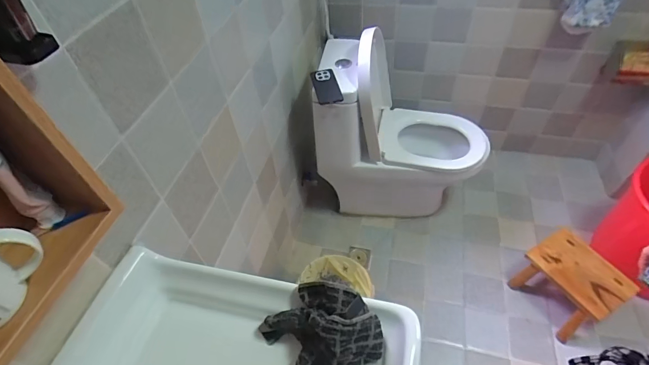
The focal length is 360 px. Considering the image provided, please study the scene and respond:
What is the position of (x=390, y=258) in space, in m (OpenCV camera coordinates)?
(0.280, 0.325, 1.515)

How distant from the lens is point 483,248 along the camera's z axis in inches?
59.14

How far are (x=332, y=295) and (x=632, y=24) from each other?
159.5 cm

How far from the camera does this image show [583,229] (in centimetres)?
148.7

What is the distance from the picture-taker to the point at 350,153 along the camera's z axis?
1300 millimetres

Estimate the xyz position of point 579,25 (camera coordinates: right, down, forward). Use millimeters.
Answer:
(909, -560, 1269)

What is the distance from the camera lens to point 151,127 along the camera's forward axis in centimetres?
59.9

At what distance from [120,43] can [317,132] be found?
0.759m

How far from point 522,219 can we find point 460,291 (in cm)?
44.5

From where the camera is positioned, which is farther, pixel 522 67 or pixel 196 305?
pixel 522 67

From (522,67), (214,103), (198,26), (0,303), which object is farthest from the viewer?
(522,67)

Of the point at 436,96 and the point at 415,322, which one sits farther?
the point at 436,96

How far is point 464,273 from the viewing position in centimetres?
143.3

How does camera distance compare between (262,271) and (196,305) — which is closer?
(196,305)

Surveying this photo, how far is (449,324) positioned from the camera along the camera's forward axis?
1.320m

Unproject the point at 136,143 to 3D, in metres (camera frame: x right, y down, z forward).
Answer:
(-0.300, -0.063, 0.569)

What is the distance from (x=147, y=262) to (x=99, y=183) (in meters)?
0.245

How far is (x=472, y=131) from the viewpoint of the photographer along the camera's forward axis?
5.023ft

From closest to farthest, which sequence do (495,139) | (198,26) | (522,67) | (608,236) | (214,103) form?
(198,26) → (214,103) → (608,236) → (522,67) → (495,139)

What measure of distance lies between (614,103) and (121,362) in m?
1.994

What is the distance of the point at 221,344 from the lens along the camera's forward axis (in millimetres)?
549

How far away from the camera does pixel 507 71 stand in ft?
4.994

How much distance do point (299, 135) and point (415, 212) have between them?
63.8 cm
